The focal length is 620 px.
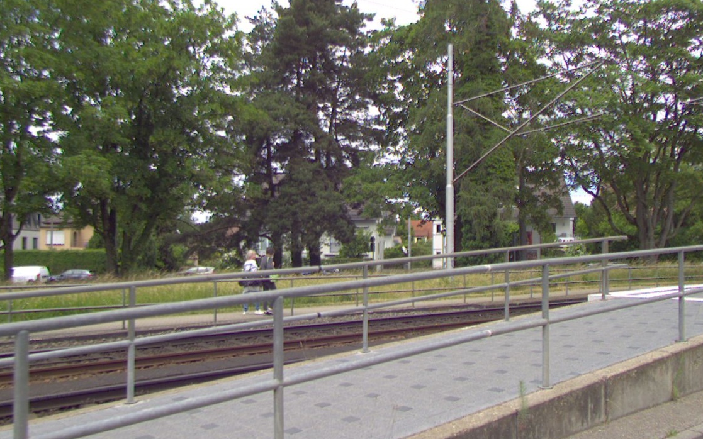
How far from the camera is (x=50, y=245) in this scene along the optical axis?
68.7 m

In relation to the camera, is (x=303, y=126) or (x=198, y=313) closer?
(x=198, y=313)

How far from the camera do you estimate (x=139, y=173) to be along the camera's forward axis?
82.5 feet

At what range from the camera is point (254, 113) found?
27.1 meters

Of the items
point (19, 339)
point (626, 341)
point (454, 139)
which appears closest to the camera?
point (626, 341)

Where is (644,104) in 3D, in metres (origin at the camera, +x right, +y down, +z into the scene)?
(16.68, -6.30, 36.34)

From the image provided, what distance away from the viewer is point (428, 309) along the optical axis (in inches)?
667

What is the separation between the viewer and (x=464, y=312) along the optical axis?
1640 cm

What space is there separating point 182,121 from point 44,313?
15.6 meters

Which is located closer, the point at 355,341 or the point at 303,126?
the point at 355,341

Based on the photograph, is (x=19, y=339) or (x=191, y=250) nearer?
(x=19, y=339)

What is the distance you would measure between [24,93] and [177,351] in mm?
13040

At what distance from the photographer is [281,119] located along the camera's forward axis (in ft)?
106

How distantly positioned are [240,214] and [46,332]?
75.5 feet

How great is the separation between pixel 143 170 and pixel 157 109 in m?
2.43

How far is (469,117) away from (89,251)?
40708mm

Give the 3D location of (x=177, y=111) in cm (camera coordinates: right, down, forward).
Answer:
(-712, -426, 2545)

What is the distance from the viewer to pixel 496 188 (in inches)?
1086

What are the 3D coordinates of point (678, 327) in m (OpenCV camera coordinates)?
(3.44, 1.11, 6.65)

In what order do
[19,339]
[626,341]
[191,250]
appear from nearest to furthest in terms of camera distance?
[626,341] < [19,339] < [191,250]

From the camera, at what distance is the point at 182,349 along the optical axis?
420 inches

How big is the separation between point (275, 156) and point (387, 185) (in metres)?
7.32

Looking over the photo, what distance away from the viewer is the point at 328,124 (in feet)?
120
